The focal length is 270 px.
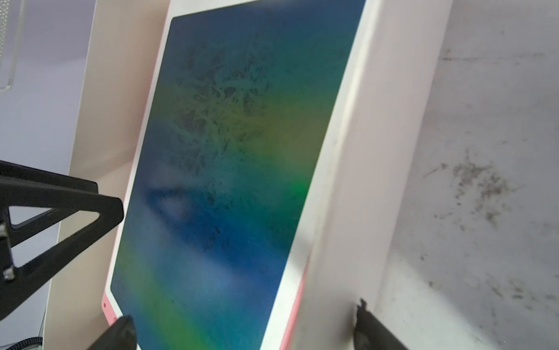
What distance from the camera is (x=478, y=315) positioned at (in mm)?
114

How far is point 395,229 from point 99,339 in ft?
0.406

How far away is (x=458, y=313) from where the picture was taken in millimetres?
118

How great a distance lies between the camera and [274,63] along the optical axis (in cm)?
11.9

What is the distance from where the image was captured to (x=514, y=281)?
4.32 inches

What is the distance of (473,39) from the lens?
0.123m

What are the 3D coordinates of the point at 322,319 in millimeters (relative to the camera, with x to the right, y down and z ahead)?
(13, 44, 90)

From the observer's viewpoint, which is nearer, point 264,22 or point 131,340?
point 131,340

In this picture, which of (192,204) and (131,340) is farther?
(192,204)

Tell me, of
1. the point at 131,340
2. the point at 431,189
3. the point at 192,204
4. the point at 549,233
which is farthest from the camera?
the point at 192,204

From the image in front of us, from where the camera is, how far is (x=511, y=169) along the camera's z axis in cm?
11.3

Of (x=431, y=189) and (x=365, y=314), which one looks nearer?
(x=365, y=314)

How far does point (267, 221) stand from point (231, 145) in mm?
41

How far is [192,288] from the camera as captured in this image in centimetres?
14.3

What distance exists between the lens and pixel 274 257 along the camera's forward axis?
11.3cm

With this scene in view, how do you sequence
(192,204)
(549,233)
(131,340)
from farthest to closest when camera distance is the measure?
(192,204) > (549,233) > (131,340)

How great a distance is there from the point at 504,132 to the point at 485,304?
61 mm

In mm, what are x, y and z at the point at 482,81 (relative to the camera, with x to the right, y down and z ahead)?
(79, -35, 120)

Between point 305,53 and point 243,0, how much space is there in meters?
0.056

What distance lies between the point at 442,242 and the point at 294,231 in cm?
6.3

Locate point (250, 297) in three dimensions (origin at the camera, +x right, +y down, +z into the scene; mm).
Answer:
(-14, 50, 118)

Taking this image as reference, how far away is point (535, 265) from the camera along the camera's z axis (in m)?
0.107

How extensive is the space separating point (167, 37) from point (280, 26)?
113mm
